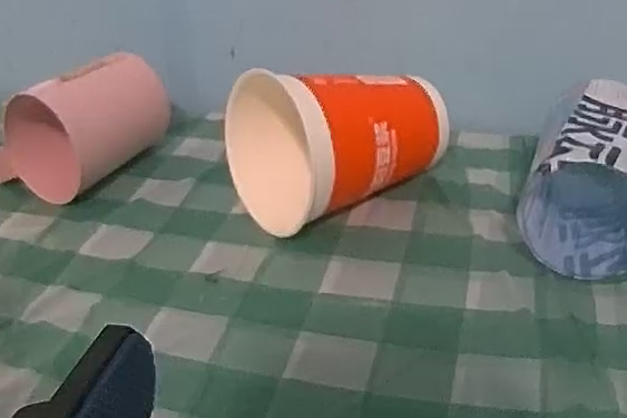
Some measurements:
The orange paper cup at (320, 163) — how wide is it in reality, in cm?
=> Probably around 7.1 cm.
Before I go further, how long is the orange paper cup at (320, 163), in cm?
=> 12.2 cm, roughly.
